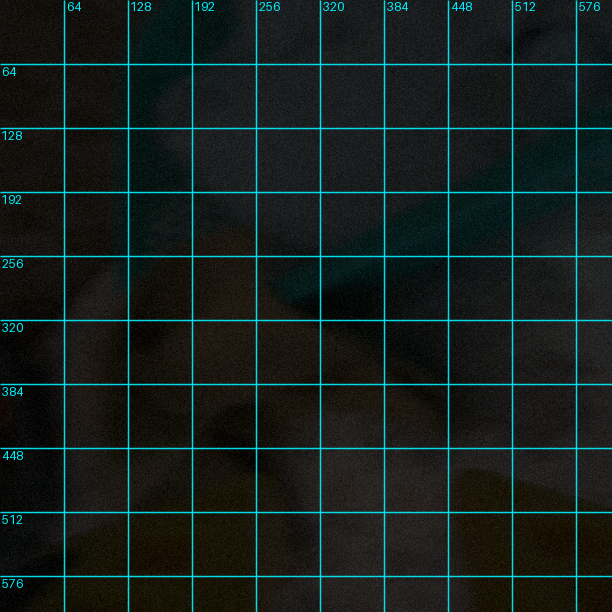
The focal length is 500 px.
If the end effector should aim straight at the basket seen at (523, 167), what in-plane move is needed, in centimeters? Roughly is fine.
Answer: 5 to the right, 5 up
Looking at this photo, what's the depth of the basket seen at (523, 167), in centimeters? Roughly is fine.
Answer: 15
